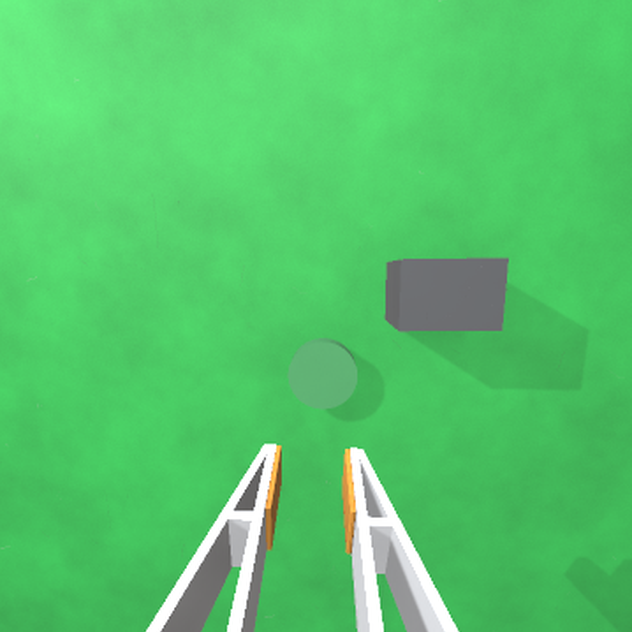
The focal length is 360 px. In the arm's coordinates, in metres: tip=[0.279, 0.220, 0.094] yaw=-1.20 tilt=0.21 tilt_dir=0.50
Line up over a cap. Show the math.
Cap: pixel (323, 374)
Where the gripper would land: (320, 377)
Offset right in the picture ~ 0.002 m
Offset up in the picture ~ 0.002 m
Picture right, in the arm's axes = (cos(yaw), sin(yaw)) = (cos(-1.20), sin(-1.20)) = (0.362, -0.932)
Picture up, in the arm's axes = (-sin(yaw), cos(yaw)) = (0.932, 0.362)
Move = offset right * picture right + offset up * picture up = 0.002 * (0.362, -0.932) + 0.002 * (0.932, 0.362) = (0.003, -0.001) m
New position = tip + move = (0.279, 0.220) + (0.003, -0.001) = (0.282, 0.219) m
Length of the move = sqrt(0.003**2 + (-0.001)**2) = 0.003 m
Already lined up (within 0.02 m)? 0.003 < 0.02, so yes
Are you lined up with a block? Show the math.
Block: pixel (446, 294)
Where the gripper would land: (320, 377)
Offset right in the picture ~ 0.055 m
Offset up in the picture ~ 0.050 m
Picture right, in the arm's axes = (cos(yaw), sin(yaw)) = (cos(-1.20), sin(-1.20)) = (0.362, -0.932)
Picture up, in the arm's axes = (-sin(yaw), cos(yaw)) = (0.932, 0.362)
Move = offset right * picture right + offset up * picture up = 0.055 * (0.362, -0.932) + 0.050 * (0.932, 0.362) = (0.067, -0.033) m
New position = tip + move = (0.279, 0.220) + (0.067, -0.033) = (0.346, 0.187) m
Length of the move = sqrt(0.067**2 + (-0.033)**2) = 0.075 m
Lined up (within 0.02 m)? 0.075 >= 0.02, so no
